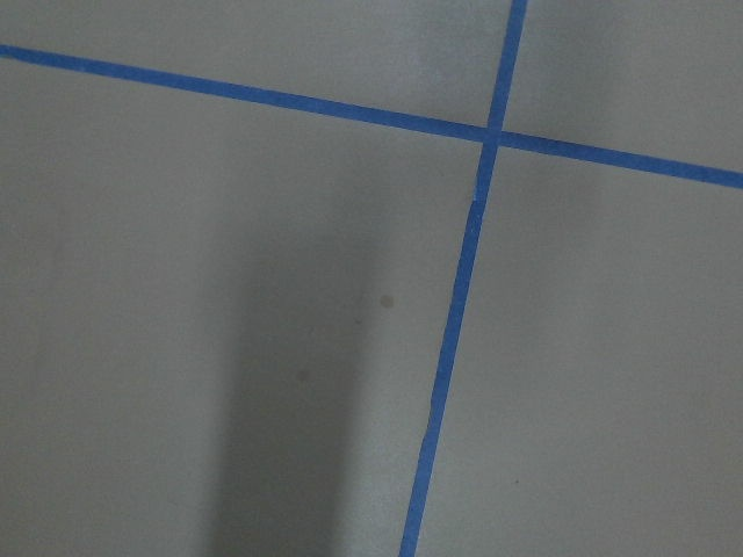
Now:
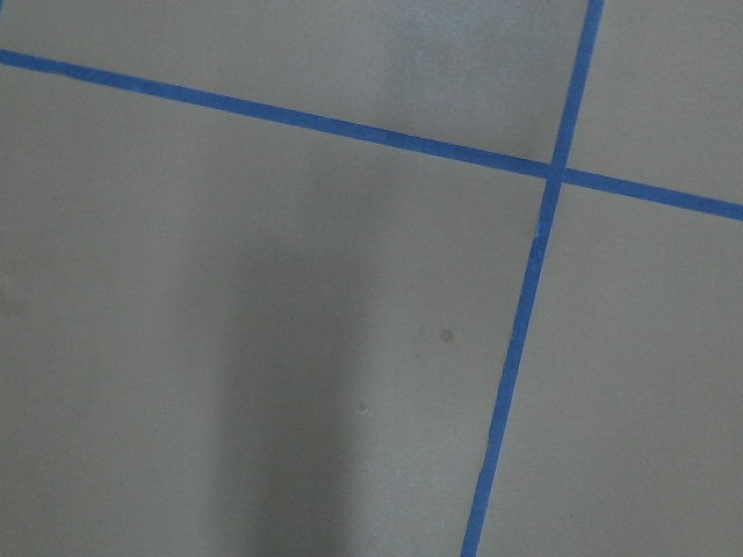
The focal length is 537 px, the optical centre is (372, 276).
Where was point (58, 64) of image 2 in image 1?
[9, 49]
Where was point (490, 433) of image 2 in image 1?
[433, 398]
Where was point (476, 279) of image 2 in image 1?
[415, 244]
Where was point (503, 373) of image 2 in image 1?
[444, 337]
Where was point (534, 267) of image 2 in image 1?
[473, 230]
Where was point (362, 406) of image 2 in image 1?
[306, 374]
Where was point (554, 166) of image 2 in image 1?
[489, 129]
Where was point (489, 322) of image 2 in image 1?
[429, 286]
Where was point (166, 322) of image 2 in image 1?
[113, 295]
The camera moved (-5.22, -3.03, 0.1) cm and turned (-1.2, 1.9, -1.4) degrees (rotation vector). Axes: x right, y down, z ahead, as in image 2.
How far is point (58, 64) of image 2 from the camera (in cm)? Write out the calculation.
In image 1: (9, 49)
Lens distortion: small
With the camera's turn undone = (9, 49) rotated by (1.2, -1.9, 1.4) degrees = (-15, 21)
Disparity in x = -15 - 58 = -73 px
Pixels from centre = -15 - 372 = -387 px
Depth = (focal length · move right - pixels from centre · move ahead) / disparity = (537 · (-5.22) - (-387) · 0.1) / (-73) = (-2803.14 - (-38.7)) / (-73) = -2764.44 / (-73) = 37.9 cm
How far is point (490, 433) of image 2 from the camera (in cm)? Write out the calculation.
In image 1: (433, 398)
Lens distortion: small
With the camera's turn undone = (433, 398) rotated by (1.2, -1.9, 1.4) degrees = (412, 387)
Disparity in x = 412 - 490 = -78 px
Pixels from centre = 412 - 372 = 40 px
Depth = (focal length · move right - pixels from centre · move ahead) / disparity = (537 · (-5.22) - 40 · 0.1) / (-78) = (-2803.14 - 4) / (-78) = -2807.14 / (-78) = 36.0 cm
